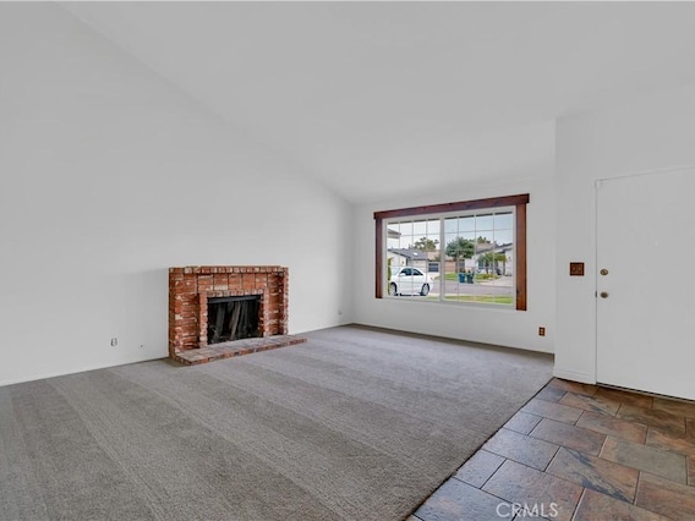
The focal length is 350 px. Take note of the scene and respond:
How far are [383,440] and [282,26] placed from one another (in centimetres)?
376

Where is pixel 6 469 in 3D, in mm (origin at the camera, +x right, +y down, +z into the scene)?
(-1983, 1216, 2095)

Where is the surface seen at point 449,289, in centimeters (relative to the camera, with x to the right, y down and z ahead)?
(172, 48, 589)

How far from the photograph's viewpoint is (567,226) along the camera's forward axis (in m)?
3.65

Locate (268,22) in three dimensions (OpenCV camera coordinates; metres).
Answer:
(-0.76, -2.31, 3.45)

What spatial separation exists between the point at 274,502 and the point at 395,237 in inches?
210

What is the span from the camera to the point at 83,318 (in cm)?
396

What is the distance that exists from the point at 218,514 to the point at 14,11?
16.2 ft

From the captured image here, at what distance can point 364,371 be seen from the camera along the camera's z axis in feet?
12.9

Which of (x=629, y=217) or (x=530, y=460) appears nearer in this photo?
(x=530, y=460)

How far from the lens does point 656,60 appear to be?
2796 mm

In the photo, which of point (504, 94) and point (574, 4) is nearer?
point (574, 4)

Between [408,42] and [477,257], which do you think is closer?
[408,42]

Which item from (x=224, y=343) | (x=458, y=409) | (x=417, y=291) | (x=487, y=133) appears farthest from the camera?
(x=417, y=291)

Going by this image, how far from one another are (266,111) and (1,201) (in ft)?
9.78

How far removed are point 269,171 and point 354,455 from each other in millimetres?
4585

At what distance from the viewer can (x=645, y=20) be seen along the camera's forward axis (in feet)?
8.22

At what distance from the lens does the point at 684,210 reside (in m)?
3.05

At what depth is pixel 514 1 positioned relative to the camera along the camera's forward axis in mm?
2607

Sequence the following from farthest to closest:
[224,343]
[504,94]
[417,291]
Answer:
[417,291]
[224,343]
[504,94]

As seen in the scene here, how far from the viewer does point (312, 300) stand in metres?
6.33

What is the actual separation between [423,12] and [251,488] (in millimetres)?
3566

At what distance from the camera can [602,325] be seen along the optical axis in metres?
3.45
